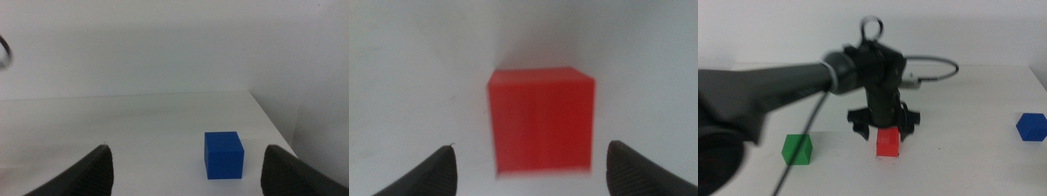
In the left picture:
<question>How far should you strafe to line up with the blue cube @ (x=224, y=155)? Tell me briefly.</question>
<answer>Should be 6.3 centimetres right.</answer>
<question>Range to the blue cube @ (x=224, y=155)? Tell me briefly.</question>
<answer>It's 34.1 centimetres away.</answer>
